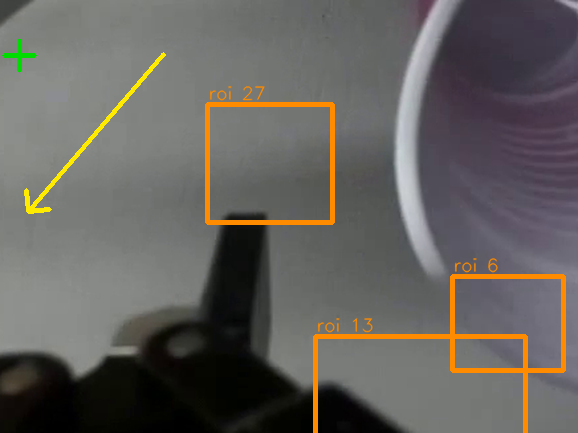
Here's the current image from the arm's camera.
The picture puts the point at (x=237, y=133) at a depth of 265mm.
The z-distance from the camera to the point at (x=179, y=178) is 270mm.
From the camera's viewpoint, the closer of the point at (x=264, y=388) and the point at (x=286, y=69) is the point at (x=264, y=388).
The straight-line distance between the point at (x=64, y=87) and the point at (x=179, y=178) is 39mm.
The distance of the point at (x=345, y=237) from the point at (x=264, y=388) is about 174mm.
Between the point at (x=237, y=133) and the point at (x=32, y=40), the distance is 59mm.
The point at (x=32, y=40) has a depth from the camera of 254mm.
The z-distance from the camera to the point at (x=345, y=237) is 278mm.
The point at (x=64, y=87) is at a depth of 259mm.
